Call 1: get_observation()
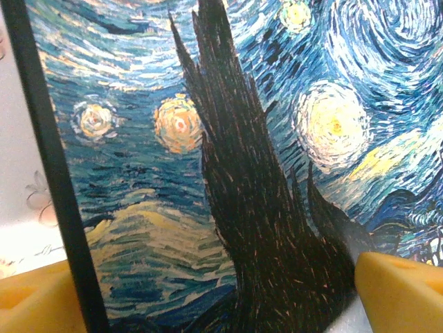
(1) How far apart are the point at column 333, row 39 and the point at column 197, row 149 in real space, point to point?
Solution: 6 centimeters.
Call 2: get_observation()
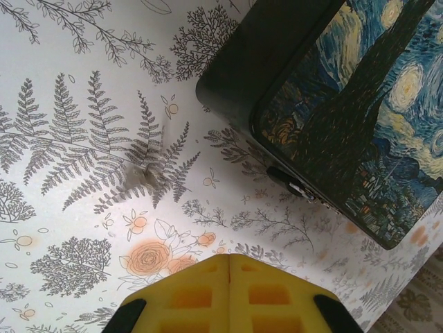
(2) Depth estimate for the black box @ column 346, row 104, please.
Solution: 16 centimeters.
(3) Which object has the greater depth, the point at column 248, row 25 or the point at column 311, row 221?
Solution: The point at column 311, row 221.
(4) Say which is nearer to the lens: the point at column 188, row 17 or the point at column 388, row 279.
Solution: The point at column 188, row 17.
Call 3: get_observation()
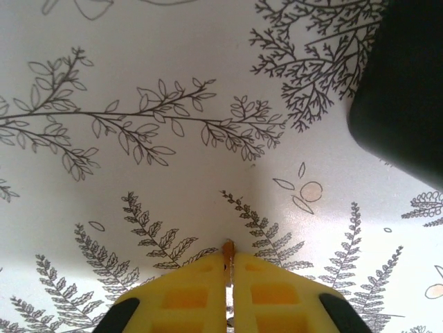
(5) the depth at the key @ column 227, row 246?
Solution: 9 centimeters.
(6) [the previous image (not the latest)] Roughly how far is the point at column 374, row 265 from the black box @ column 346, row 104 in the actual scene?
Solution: 43 centimeters.
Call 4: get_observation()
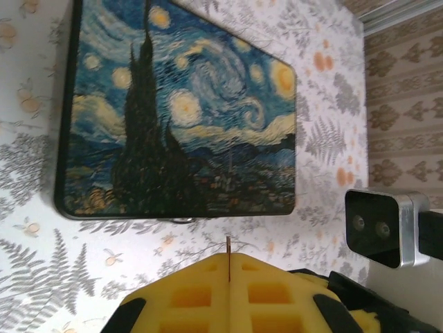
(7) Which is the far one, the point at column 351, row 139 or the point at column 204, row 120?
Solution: The point at column 351, row 139.
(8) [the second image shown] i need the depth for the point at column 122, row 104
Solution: 19 centimeters.
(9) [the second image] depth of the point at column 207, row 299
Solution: 7 centimeters.
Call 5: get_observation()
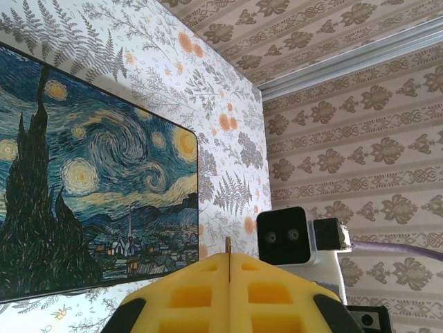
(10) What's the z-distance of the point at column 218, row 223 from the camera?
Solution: 52 centimeters.
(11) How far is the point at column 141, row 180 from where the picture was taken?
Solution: 28 centimeters.
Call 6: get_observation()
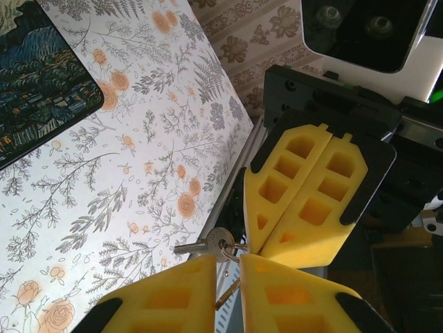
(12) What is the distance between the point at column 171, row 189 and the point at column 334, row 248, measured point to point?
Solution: 33 centimeters.
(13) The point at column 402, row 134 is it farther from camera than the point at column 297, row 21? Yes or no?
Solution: No.
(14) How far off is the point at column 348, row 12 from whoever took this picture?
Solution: 9 centimeters.
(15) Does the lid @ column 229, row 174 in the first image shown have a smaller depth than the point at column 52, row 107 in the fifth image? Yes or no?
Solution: Yes.
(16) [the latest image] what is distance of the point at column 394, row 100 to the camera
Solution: 13 centimeters.
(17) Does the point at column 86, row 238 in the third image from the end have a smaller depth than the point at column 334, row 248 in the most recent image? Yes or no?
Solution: No.
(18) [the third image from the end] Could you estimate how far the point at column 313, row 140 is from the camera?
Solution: 50 centimeters.
